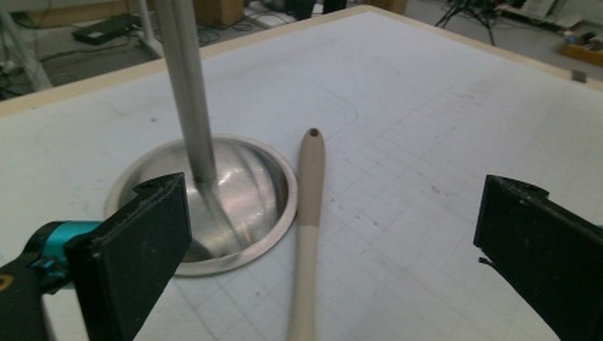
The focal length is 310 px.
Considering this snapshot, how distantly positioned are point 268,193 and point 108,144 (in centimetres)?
16.2

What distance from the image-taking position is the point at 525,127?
36.3 centimetres

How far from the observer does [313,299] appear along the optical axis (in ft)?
0.638

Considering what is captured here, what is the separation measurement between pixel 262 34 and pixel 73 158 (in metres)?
0.345

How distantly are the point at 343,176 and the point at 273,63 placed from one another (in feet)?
0.759

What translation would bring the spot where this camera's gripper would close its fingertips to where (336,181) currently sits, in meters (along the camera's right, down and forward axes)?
(0.021, 0.002, 0.161)

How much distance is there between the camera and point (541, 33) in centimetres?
275.2

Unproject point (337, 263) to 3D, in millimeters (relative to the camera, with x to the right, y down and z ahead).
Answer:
(25, 65, 217)

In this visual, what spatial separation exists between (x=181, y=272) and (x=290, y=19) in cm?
246.4

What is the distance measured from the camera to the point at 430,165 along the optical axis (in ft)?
0.981

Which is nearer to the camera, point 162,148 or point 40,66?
point 162,148

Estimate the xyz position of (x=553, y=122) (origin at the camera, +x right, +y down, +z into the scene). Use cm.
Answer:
(30.9, -5.9, 37.5)

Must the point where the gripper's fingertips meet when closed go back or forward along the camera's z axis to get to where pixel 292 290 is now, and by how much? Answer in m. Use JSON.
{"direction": "forward", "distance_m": 0.087}

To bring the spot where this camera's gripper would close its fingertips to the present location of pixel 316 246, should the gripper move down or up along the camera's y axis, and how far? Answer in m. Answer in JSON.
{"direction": "down", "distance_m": 0.046}

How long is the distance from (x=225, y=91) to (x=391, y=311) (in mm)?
294

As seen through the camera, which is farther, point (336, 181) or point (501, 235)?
point (336, 181)

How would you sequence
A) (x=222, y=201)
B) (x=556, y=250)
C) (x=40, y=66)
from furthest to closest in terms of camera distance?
(x=40, y=66) → (x=222, y=201) → (x=556, y=250)

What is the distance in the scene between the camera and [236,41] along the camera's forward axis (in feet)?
1.560

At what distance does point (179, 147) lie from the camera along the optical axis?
0.926 feet

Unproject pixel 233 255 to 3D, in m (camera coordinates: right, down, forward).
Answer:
(-0.047, 0.058, 0.213)

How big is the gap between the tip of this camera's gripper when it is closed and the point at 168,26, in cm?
12.0

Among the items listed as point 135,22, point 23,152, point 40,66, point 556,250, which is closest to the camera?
point 556,250

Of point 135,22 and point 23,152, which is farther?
point 135,22

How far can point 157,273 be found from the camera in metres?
0.071

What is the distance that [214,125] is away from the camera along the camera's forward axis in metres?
0.319

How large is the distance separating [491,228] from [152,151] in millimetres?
273

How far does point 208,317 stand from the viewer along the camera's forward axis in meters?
0.185
